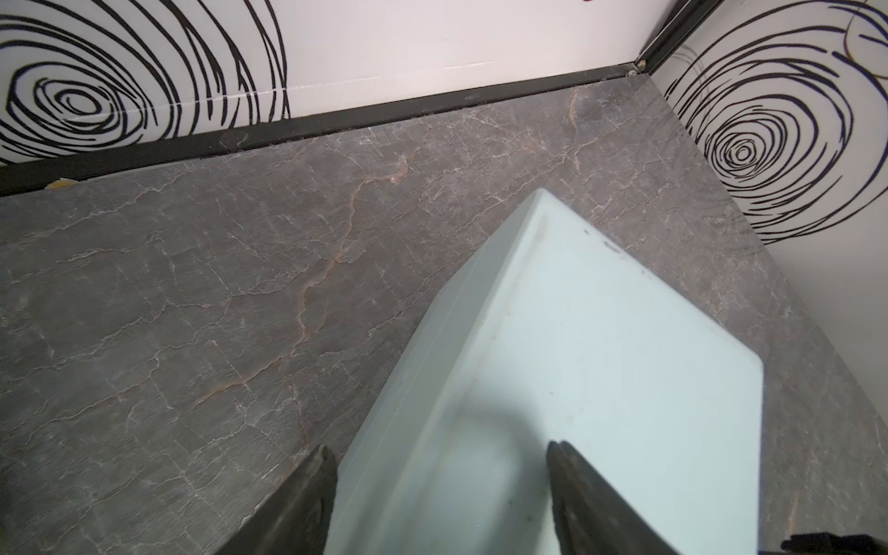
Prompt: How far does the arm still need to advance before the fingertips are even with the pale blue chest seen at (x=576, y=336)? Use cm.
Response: 3 cm

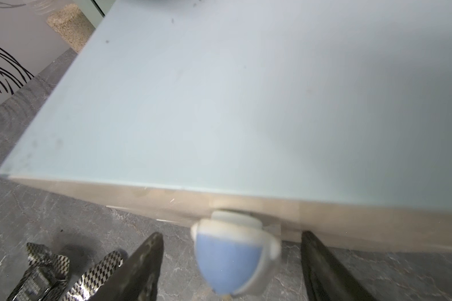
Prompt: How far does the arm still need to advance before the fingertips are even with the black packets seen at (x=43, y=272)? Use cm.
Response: 5 cm

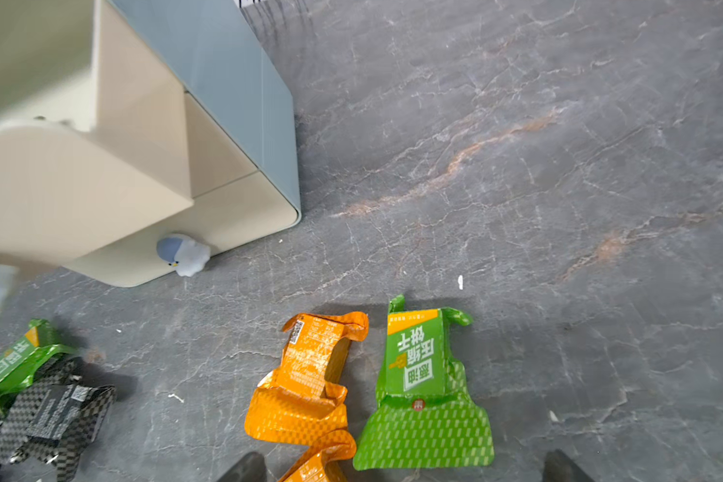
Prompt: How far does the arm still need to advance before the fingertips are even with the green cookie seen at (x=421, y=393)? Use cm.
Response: 6 cm

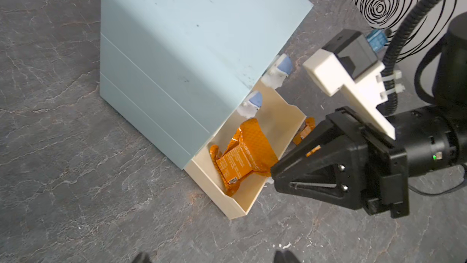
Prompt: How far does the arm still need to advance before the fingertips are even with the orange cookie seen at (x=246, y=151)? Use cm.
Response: 19 cm

